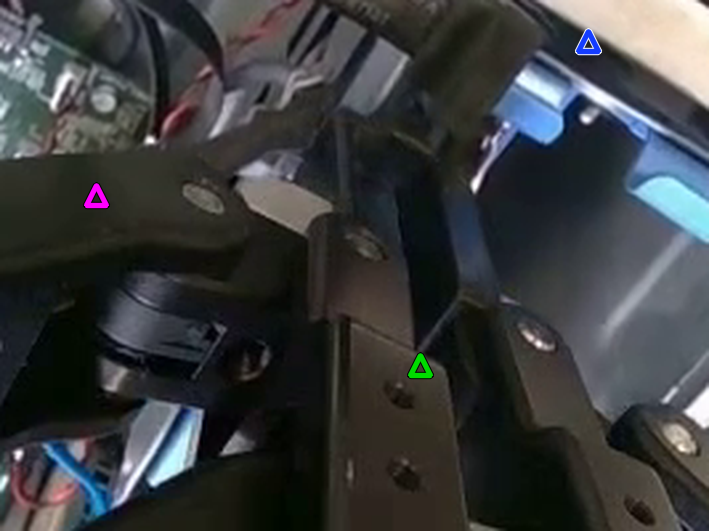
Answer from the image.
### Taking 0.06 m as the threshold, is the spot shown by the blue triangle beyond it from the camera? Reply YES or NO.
YES

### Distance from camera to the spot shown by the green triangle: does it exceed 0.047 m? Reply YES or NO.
YES

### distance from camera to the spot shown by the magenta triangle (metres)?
0.102

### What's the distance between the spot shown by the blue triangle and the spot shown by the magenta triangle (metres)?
0.078

